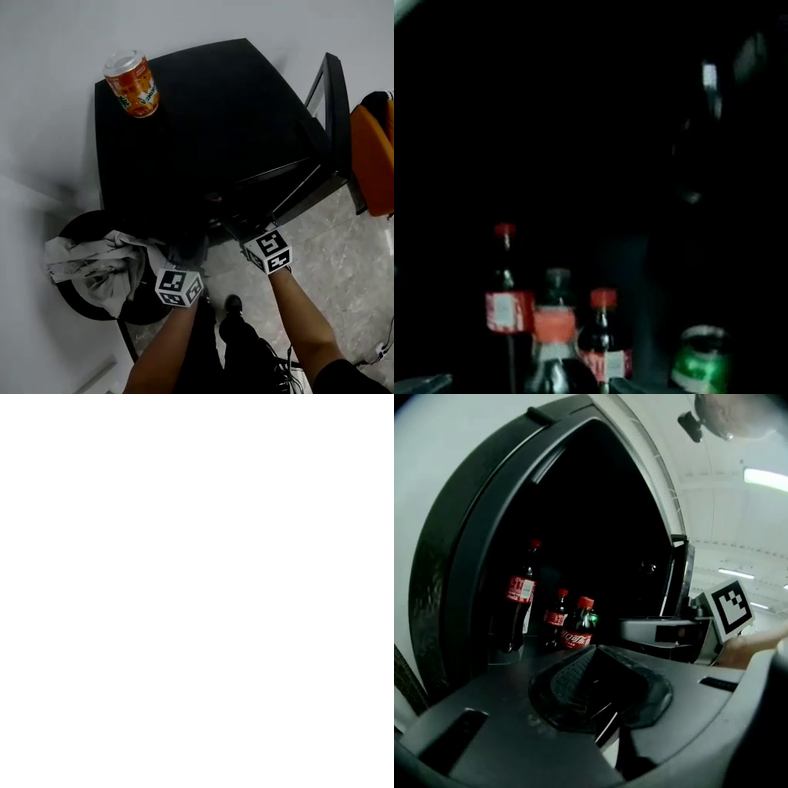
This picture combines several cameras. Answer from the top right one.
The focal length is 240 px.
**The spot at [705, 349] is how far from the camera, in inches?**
7.8 inches.

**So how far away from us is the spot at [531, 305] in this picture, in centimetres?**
26.4 centimetres.

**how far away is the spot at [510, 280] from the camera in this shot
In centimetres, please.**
25.9 centimetres.

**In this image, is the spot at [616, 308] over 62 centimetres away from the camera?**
No.

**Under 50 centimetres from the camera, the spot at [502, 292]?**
Yes.

